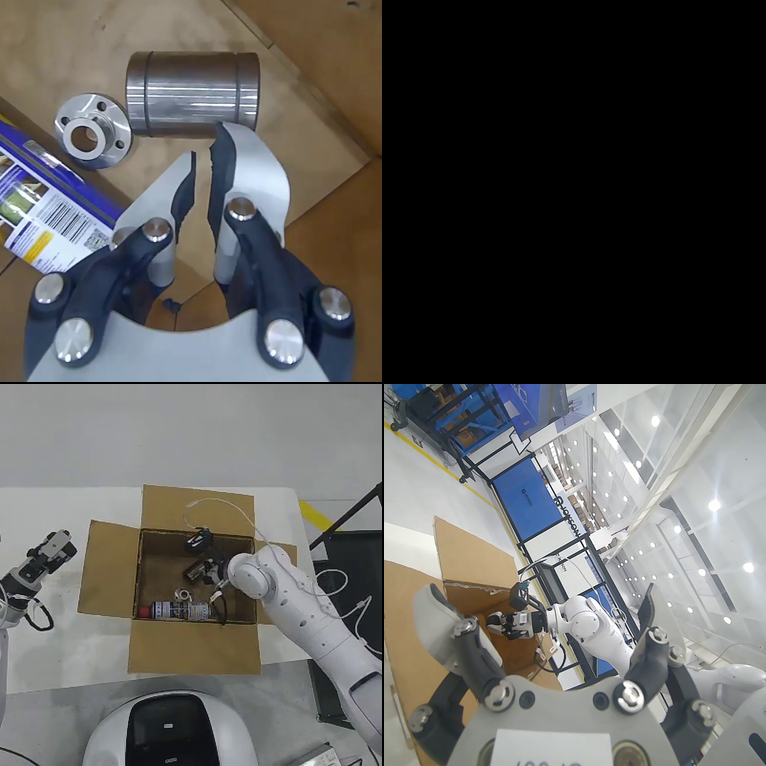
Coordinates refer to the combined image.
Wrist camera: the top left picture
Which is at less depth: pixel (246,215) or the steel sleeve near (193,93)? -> Pixel (246,215), it seems.
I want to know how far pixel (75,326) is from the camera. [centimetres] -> 6.2 cm or so.
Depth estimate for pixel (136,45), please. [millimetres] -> I'd estimate 174 mm.
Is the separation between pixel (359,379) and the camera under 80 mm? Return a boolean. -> False
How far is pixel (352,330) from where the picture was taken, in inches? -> Maybe 2.7 in.
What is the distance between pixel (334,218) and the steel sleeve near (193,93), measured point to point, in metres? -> approx 0.134 m
